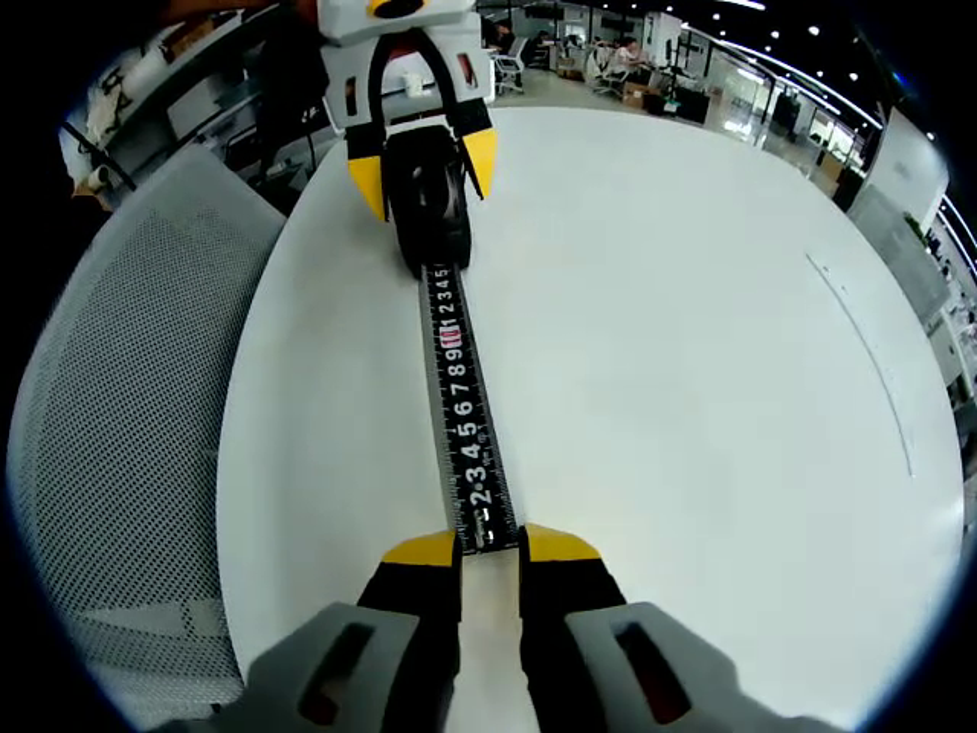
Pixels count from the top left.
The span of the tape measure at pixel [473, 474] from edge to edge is 2.6 cm.
